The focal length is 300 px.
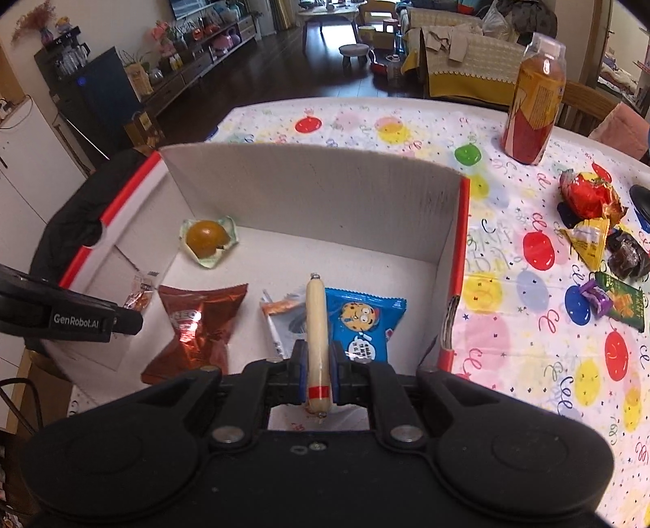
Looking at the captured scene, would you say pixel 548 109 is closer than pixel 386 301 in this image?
No

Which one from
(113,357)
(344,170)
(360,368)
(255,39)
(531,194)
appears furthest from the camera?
(255,39)

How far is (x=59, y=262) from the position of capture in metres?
0.347

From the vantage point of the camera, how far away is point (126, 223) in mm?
234

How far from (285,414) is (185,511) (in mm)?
194

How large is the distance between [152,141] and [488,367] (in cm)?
234.1

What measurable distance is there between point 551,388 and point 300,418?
216 millimetres

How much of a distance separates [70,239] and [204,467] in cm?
51.4

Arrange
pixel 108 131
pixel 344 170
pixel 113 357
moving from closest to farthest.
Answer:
pixel 344 170 → pixel 113 357 → pixel 108 131

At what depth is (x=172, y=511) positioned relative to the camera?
0.033m

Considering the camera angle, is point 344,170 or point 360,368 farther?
point 344,170

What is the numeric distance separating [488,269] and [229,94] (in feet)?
8.815

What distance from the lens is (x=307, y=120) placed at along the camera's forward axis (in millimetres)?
427

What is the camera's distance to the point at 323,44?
2757 millimetres

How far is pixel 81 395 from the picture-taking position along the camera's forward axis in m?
0.240

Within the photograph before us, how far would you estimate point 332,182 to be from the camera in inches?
9.16

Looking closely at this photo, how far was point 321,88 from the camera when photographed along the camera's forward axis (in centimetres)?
204.4

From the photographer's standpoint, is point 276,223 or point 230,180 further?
point 276,223

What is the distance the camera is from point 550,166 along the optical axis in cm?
32.4

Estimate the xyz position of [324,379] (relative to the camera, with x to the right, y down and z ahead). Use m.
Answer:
(0.002, 0.043, 0.121)

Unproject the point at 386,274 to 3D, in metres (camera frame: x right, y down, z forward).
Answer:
(0.061, -0.002, 0.270)

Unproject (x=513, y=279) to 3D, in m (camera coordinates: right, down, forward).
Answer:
(0.187, 0.003, 0.249)

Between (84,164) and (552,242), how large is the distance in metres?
2.519
